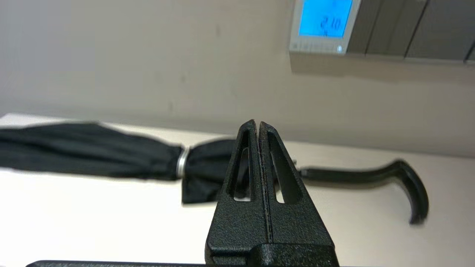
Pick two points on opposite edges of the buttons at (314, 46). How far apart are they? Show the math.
True span ≈ 7.9 cm
Edges: (290, 45), (343, 48)
Apparent span = sqrt((343 - 290)^2 + (48 - 45)^2) = 53 px
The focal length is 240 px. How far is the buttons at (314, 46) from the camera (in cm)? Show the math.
Depth = focal length * true span / apparent span = 240 * 7.9 / 53 = 35.8 cm
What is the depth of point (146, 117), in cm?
51.8
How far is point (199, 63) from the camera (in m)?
0.425
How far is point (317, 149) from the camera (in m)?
0.452
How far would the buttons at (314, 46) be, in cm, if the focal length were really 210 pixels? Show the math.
Depth = focal length * true span / apparent span = 210 * 7.9 / 53 = 31.3 cm
